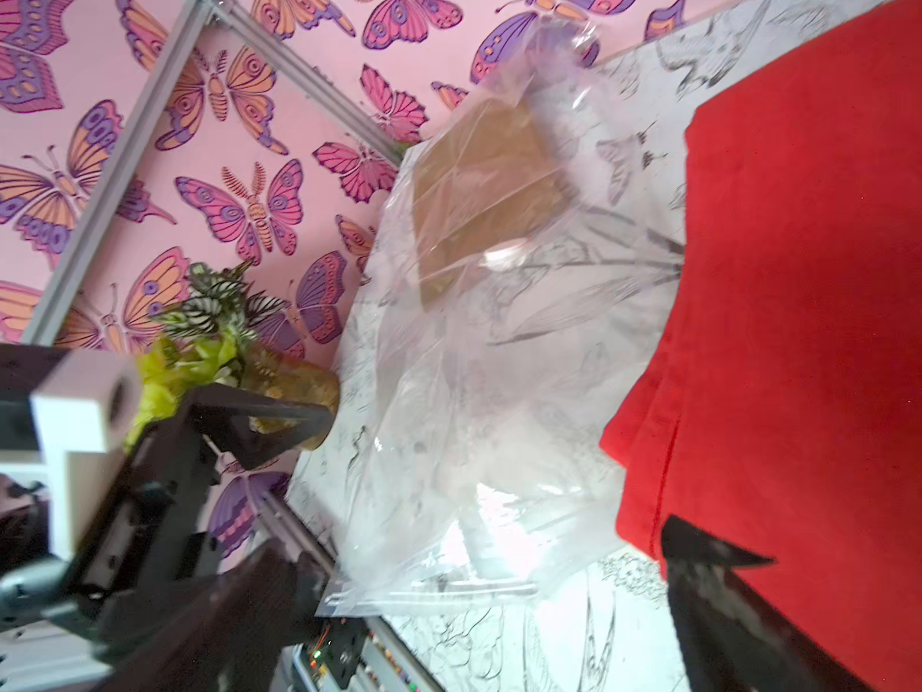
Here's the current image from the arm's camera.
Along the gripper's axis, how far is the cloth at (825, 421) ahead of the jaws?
0.067 metres

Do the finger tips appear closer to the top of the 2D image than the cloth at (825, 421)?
no

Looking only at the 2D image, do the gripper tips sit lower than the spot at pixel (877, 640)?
no

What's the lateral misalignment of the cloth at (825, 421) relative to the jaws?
0.142 metres to the right

